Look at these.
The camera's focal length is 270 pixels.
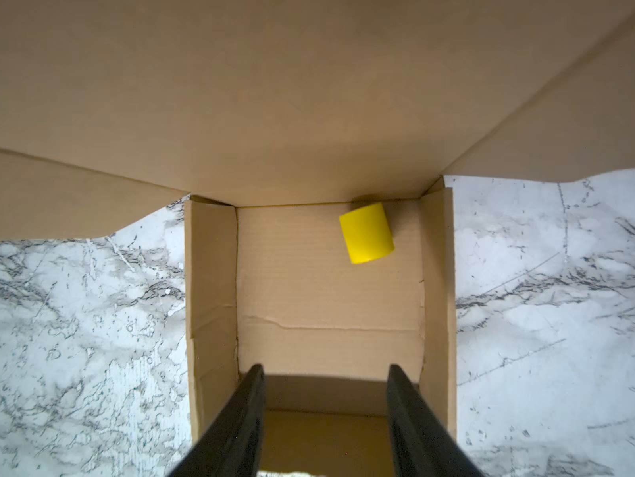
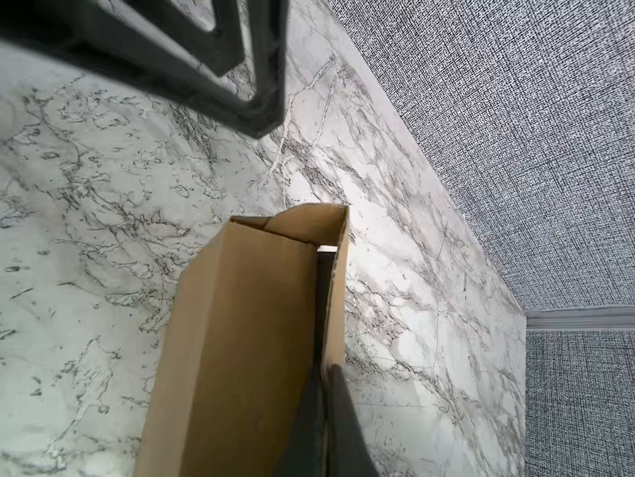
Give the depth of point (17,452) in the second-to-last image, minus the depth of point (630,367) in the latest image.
-29.0 centimetres
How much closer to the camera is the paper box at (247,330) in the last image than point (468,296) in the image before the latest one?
7.0 centimetres
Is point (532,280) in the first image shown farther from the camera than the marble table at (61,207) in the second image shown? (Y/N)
N
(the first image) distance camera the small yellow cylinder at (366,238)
~16.5 centimetres
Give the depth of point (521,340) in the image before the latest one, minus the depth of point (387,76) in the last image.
-37.1 centimetres
